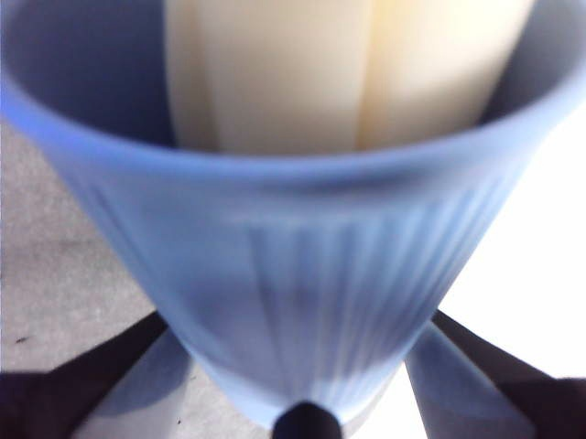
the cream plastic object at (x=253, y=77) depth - 12 cm
